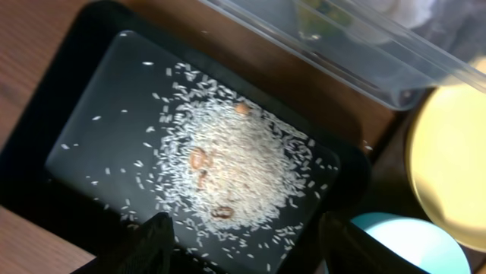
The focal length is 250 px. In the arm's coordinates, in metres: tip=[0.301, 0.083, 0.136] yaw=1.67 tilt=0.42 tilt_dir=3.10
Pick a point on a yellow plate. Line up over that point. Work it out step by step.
Yellow plate: pixel (446, 145)
Where the gripper would land: (235, 167)
Gap right in the picture ~ 0.209 m
Gap up in the picture ~ 0.020 m
Picture right, in the arm's axes = (cos(yaw), sin(yaw)) = (cos(1.67), sin(1.67)) = (-0.099, 0.995)
Picture up, in the arm's axes = (-sin(yaw), cos(yaw)) = (-0.995, -0.099)
Move = gap right * picture right + gap up * picture up = 0.209 * (-0.099, 0.995) + 0.020 * (-0.995, -0.099) = (-0.041, 0.206) m
Target = tip + move = (0.301, 0.083) + (-0.041, 0.206) = (0.260, 0.289) m
Distance to move = sqrt((-0.041)**2 + 0.206**2) = 0.210 m
Lined up already (within 0.02 m)? 0.210 >= 0.02, so no
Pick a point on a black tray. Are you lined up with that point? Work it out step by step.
Black tray: pixel (56, 205)
Where the gripper would land: (235, 167)
Gap right in the picture ~ -0.163 m
Gap up in the picture ~ -0.034 m
Picture right, in the arm's axes = (cos(yaw), sin(yaw)) = (cos(1.67), sin(1.67)) = (-0.099, 0.995)
Picture up, in the arm's axes = (-sin(yaw), cos(yaw)) = (-0.995, -0.099)
Move = gap right * picture right + gap up * picture up = -0.163 * (-0.099, 0.995) + (-0.034) * (-0.995, -0.099) = (0.050, -0.159) m
Target = tip + move = (0.301, 0.083) + (0.050, -0.159) = (0.351, -0.076) m
Distance to move = sqrt(0.050**2 + (-0.159)**2) = 0.167 m
Lined up (within 0.02 m)? 0.167 >= 0.02, so no
